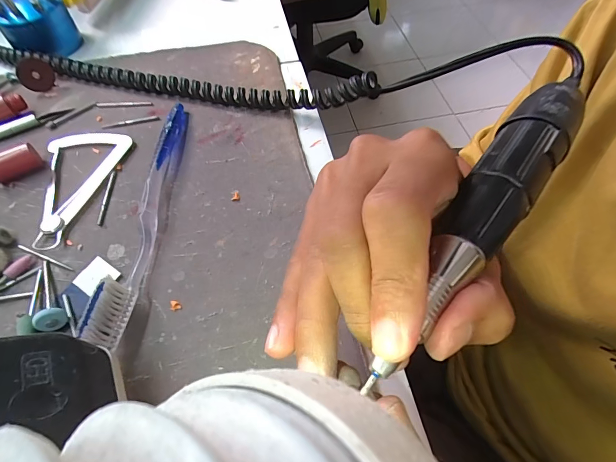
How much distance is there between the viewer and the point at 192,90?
0.277 m

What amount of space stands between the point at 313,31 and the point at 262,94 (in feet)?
4.387

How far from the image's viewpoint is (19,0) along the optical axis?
32.4 centimetres

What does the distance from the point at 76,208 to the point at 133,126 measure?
8.1cm

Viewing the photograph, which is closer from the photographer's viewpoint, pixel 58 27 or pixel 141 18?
pixel 58 27

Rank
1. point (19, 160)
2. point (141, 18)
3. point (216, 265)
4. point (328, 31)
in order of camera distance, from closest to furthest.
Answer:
point (216, 265) < point (19, 160) < point (141, 18) < point (328, 31)

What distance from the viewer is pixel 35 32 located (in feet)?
1.011

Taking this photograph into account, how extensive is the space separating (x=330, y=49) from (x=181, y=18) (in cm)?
118.1

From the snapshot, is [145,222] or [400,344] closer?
[400,344]

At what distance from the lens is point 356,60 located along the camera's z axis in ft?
5.243

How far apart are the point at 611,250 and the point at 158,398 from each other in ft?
0.845

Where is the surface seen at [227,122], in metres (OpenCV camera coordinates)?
(-0.061, -0.082, 0.269)

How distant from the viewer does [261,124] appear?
26.8cm

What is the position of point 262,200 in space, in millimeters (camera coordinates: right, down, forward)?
(-29, -19, 228)

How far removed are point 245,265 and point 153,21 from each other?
41.0 cm

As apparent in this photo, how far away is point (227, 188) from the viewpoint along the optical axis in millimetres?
234

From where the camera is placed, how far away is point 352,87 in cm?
23.9

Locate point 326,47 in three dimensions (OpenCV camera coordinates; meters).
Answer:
(0.074, -0.750, 1.470)

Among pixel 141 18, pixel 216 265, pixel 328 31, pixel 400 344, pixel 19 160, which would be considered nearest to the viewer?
pixel 400 344

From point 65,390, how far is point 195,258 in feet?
0.318

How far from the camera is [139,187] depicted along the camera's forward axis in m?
0.235

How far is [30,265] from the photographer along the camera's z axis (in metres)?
0.204

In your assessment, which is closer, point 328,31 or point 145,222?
point 145,222
